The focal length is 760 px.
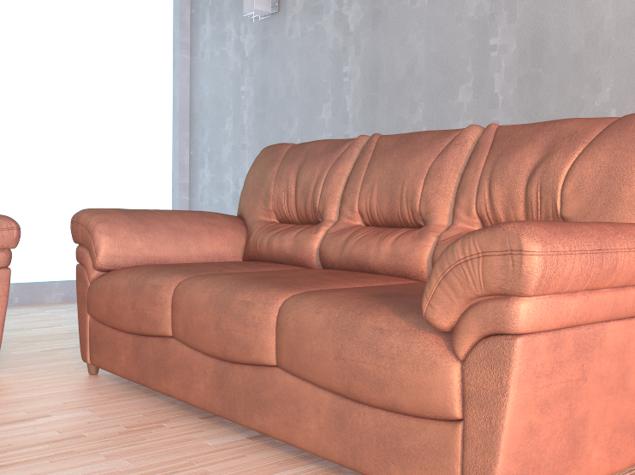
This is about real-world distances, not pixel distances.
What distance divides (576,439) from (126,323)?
63.4 inches

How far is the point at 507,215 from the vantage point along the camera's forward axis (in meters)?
2.29

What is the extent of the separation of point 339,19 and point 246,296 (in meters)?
2.73

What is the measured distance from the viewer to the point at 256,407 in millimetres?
2083

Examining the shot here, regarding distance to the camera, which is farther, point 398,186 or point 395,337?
point 398,186

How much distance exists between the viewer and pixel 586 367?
1590mm

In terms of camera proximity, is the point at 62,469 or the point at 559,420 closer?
the point at 559,420

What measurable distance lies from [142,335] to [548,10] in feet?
7.32

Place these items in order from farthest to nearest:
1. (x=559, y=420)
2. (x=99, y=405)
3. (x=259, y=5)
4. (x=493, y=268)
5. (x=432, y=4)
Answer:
(x=259, y=5), (x=432, y=4), (x=99, y=405), (x=559, y=420), (x=493, y=268)

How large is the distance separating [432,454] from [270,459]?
0.58m

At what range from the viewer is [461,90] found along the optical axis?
3735mm

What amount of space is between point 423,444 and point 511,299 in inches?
15.5

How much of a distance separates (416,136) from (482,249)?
51.8 inches

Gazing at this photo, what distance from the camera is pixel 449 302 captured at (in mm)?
1541

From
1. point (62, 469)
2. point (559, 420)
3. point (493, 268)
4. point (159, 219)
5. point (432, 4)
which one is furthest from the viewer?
point (432, 4)

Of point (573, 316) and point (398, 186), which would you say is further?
point (398, 186)

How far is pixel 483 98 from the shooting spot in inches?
143

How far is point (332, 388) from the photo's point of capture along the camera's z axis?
1821 millimetres

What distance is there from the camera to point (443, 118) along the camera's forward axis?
12.6 ft

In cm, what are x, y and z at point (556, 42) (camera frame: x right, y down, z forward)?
(105, -86, 332)

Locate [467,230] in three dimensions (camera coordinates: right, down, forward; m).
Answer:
(0.47, -0.02, 2.38)

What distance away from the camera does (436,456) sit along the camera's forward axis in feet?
5.18

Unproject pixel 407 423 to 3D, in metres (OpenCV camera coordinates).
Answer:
(0.20, 0.41, 1.65)
